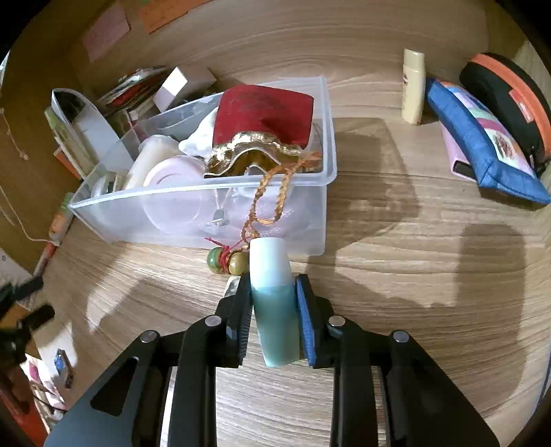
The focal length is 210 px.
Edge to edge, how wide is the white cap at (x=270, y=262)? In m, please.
0.021m
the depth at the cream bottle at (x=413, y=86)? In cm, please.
16.6cm
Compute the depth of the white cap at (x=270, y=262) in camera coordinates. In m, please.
0.109m
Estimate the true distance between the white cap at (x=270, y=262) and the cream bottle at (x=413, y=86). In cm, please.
25.6cm
